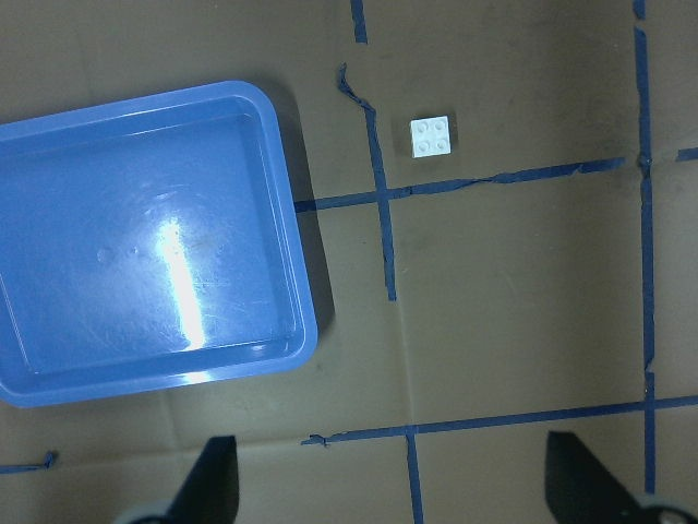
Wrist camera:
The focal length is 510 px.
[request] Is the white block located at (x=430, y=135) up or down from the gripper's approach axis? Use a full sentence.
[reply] In the tool frame, the vertical direction toward the white block located at (x=430, y=135) is up.
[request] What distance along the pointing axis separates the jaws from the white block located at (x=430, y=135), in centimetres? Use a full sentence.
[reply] Along the gripper's pointing direction, the white block located at (x=430, y=135) lies ahead of the fingertips by 29.2 centimetres.
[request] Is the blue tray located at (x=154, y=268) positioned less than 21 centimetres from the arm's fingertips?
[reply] No
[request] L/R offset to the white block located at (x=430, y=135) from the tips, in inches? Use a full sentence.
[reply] I need to move sideways to line up with the white block located at (x=430, y=135), and the move is 2.2 inches to the right.
